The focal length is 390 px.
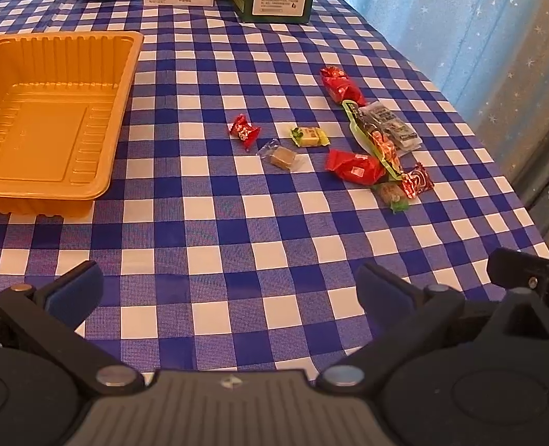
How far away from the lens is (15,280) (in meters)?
0.270

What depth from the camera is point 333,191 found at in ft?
1.307

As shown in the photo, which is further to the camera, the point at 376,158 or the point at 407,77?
the point at 407,77

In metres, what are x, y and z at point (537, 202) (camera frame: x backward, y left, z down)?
(-1.205, -0.988, -0.038)

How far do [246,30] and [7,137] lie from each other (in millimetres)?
409

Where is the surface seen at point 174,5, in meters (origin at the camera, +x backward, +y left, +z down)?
(-0.611, 0.177, -0.394)

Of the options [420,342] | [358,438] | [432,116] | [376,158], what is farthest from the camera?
[432,116]

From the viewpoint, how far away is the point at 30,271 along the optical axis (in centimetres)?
27.9

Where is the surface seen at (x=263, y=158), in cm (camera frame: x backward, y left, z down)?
(-40.9, 1.1, -6.9)

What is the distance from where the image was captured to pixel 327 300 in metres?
0.321

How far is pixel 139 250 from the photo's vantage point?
31.6cm

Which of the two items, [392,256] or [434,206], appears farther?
[434,206]

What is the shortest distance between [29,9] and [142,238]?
58.6 centimetres

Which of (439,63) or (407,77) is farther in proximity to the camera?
(439,63)

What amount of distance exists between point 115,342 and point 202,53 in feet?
1.377

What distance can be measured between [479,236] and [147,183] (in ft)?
1.186

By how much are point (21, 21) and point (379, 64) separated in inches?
25.32

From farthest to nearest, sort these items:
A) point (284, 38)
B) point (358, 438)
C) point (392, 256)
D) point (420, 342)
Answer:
point (284, 38) → point (392, 256) → point (420, 342) → point (358, 438)

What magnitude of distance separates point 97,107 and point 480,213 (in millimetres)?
476

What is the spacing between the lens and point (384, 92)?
1.771 ft

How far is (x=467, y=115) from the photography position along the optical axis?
3.963ft

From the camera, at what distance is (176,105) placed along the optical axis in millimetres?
438

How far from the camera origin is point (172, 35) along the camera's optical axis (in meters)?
0.537
